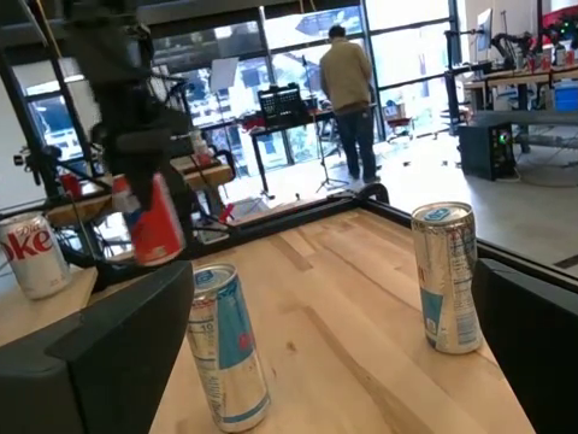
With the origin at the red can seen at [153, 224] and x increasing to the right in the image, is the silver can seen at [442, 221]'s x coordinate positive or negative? Positive.
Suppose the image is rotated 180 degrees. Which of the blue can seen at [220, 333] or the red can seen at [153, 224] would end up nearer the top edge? The blue can.
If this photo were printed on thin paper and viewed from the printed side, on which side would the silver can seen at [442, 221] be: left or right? Right.
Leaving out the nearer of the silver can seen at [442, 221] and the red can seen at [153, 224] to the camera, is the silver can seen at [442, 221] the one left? No.
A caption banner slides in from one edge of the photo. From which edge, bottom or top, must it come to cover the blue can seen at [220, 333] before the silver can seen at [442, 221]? Bottom.
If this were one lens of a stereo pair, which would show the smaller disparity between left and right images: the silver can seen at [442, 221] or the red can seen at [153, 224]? The red can.
